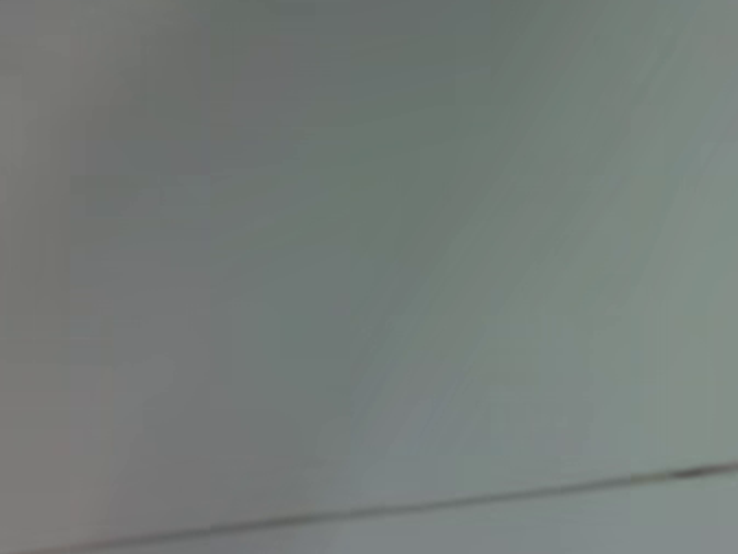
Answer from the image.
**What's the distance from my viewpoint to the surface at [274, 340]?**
It's roughly 52.2cm from the lens.

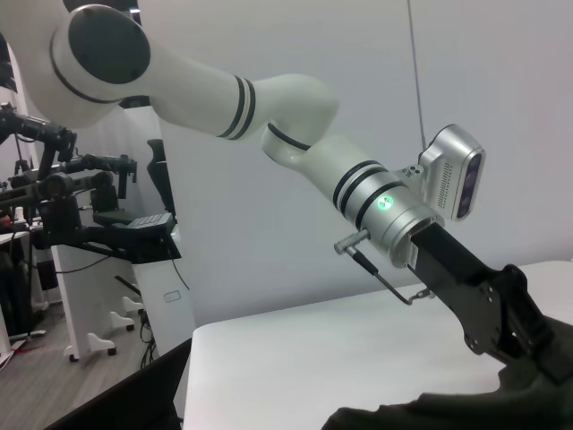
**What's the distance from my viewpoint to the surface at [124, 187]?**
It's roughly 204.1cm from the lens.

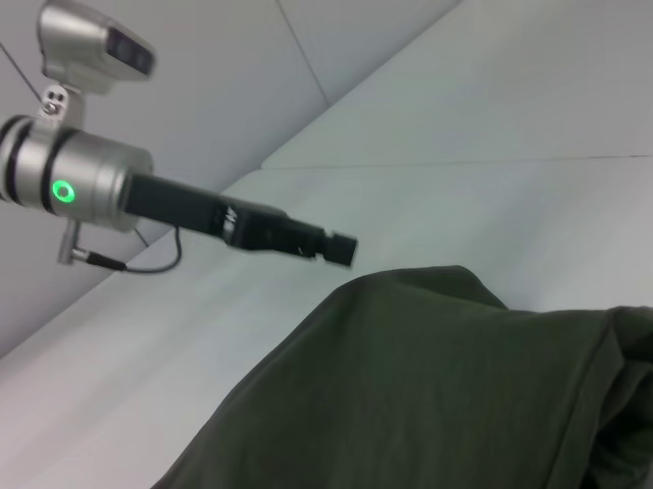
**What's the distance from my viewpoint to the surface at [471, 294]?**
It's roughly 40.5cm from the lens.

